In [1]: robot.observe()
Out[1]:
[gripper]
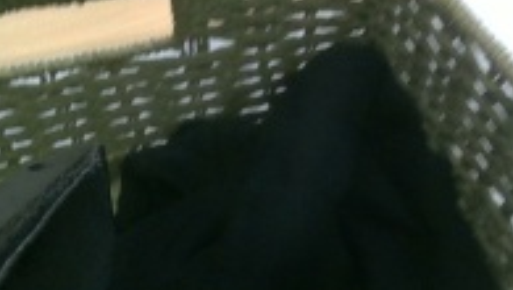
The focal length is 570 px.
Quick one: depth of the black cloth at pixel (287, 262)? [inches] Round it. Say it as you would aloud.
seven inches
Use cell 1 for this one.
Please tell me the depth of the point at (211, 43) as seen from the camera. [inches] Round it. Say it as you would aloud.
ten inches
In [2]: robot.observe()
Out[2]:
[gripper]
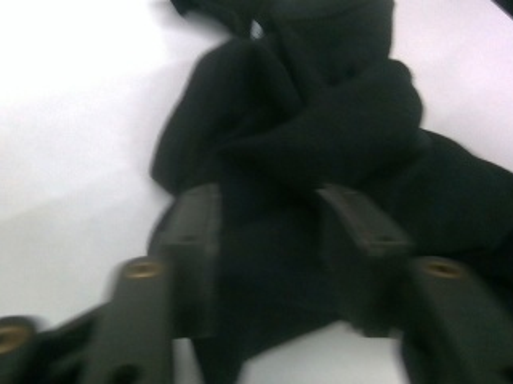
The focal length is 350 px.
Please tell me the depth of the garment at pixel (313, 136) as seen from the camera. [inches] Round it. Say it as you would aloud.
six inches
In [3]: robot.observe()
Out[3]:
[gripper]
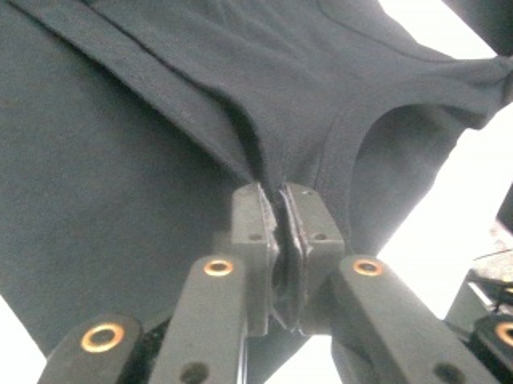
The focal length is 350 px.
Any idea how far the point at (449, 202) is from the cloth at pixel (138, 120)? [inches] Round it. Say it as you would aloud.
nine inches
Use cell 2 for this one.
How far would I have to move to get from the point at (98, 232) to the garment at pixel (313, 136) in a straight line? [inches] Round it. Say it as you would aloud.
four inches
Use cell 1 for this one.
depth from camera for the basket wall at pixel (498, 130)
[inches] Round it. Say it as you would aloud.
seven inches
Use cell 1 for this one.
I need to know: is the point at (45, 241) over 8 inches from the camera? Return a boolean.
false
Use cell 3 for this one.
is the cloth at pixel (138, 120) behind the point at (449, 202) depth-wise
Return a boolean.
false
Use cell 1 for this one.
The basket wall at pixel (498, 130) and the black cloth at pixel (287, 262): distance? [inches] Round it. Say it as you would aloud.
three inches
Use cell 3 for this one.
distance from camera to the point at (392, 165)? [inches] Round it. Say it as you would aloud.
nine inches
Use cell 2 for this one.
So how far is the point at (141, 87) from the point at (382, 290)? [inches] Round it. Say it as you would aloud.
seven inches
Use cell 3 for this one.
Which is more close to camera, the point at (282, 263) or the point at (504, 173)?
the point at (282, 263)
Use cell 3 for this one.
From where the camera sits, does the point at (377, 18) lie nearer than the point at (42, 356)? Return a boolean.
false
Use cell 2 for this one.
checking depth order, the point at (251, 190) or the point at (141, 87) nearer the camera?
the point at (251, 190)
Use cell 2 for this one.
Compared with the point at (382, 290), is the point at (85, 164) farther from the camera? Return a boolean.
true
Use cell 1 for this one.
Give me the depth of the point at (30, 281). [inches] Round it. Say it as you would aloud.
three inches
